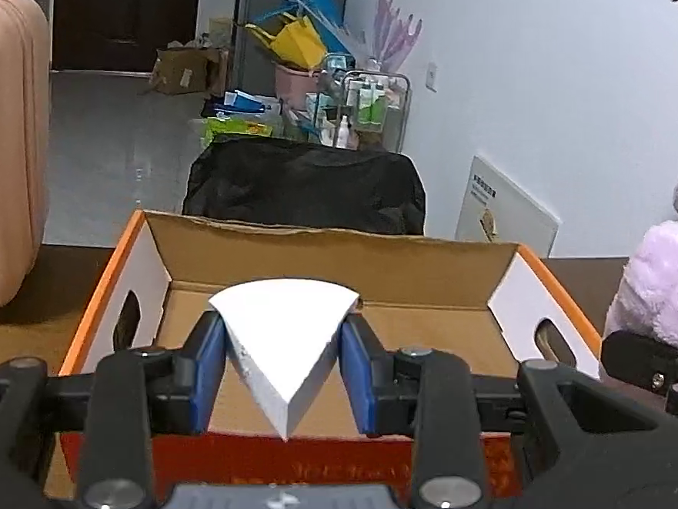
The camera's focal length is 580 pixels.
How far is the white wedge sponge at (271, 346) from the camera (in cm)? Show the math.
Actual size ≈ 2.8 cm
Opposite edges: (227, 330), (330, 369)
Apparent size = √((330 − 227)² + (369 − 330)²) = 110 px
Distance = focal length × actual size ÷ apparent size = 580 × 2.8 ÷ 110 = 14.8 cm
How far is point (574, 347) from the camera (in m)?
0.36
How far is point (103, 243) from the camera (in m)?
2.12
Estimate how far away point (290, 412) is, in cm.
12.2
